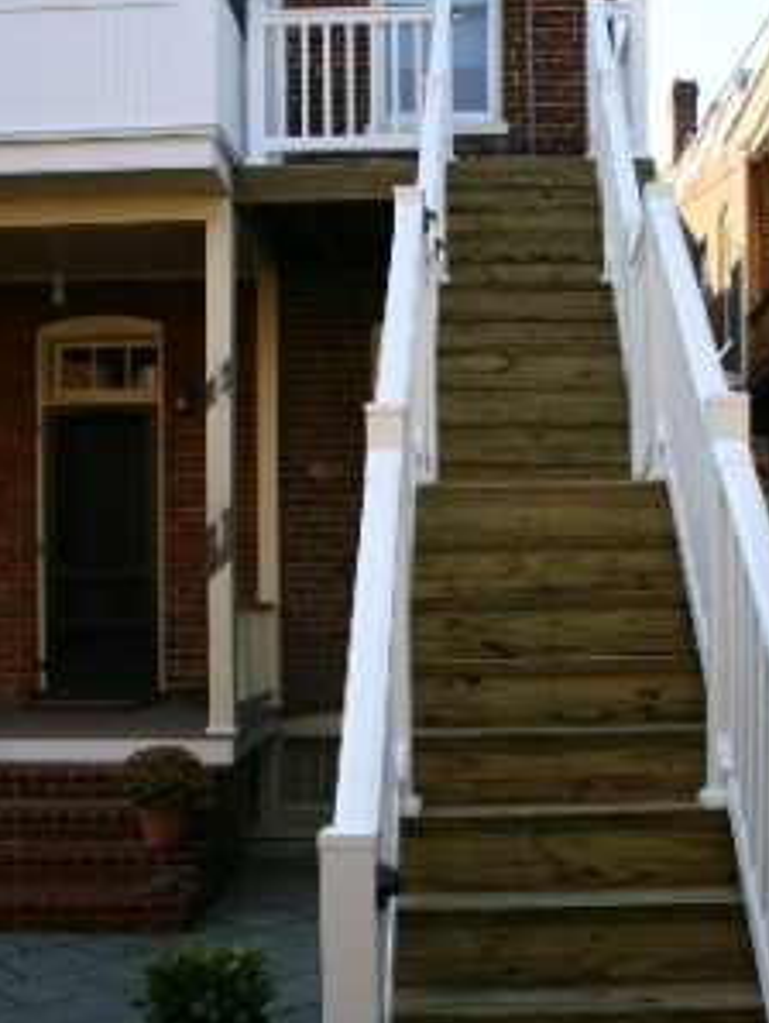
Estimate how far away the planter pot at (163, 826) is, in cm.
630.5
